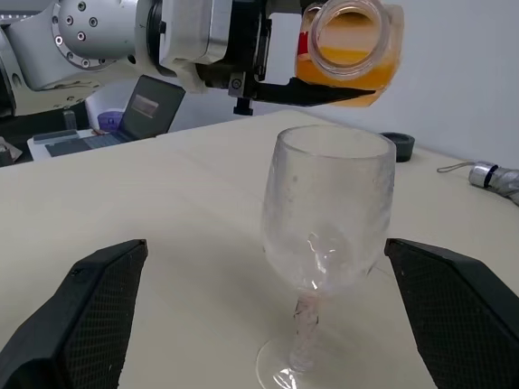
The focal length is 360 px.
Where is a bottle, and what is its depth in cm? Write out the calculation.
Location: (332, 54)
Endpoints: (299, 45), (400, 58)
Apparent size = √((400 - 299)² + (58 - 45)²) = 102 px
Actual size ≈ 5.3 cm
Distance from the camera = focal length × actual size / apparent size = 360 × 5.3 / 102 = 18.7 cm
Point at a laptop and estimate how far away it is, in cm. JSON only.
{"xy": [155, 101], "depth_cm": 94.7}
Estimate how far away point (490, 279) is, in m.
0.072
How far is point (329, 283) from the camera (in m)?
0.193
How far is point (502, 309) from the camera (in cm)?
6.4
